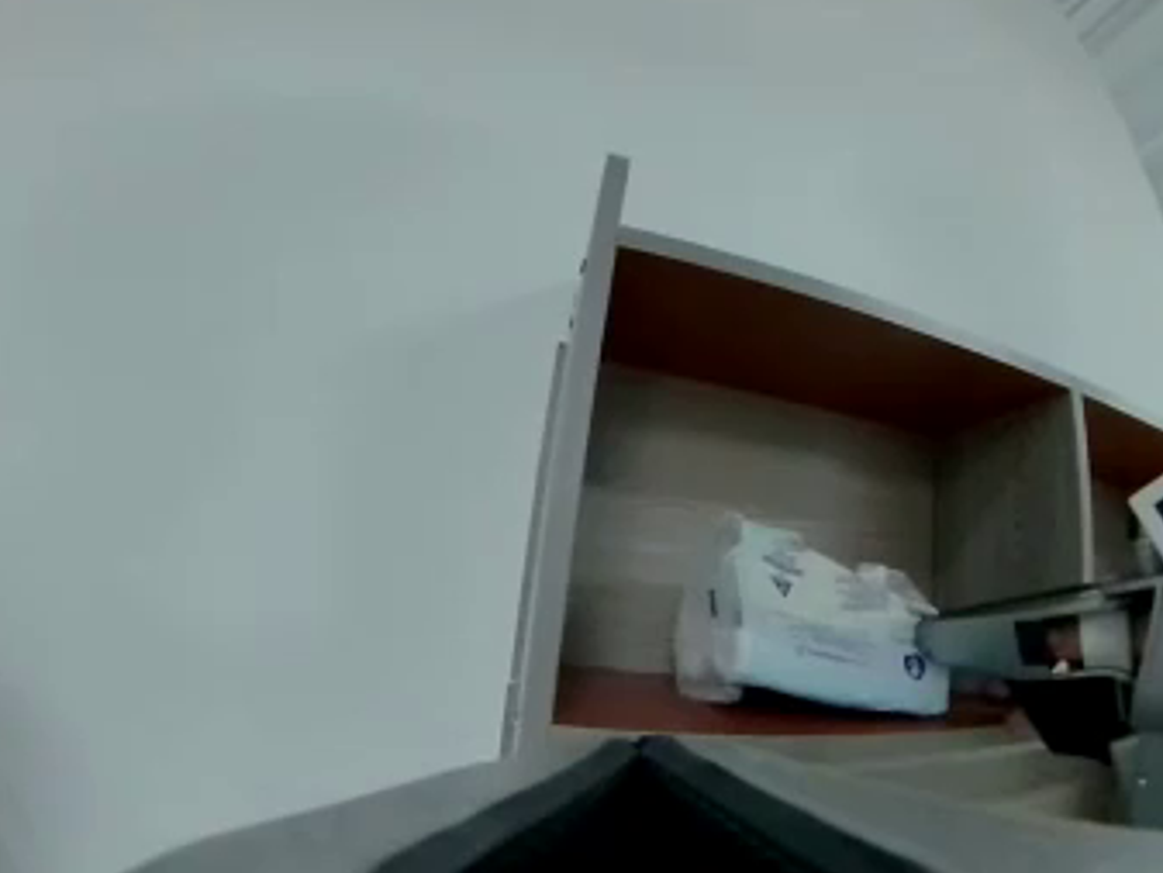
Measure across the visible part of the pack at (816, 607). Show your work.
Real size ≈ 7.0 cm
Endpoints: (810, 698), (821, 553)
Size in pixels = √((821 − 810)² + (698 − 553)²) = 145 px
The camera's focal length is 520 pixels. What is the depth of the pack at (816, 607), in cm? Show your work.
Distance from the camera = focal length × real size / size in pixels = 520 × 7.0 / 145 = 25.1 cm
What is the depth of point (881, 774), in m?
0.342
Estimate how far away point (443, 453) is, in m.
0.322
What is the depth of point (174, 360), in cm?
28.4
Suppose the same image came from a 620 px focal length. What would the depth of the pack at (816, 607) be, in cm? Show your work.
Distance from the camera = focal length × real size / size in pixels = 620 × 7.0 / 145 = 29.9 cm
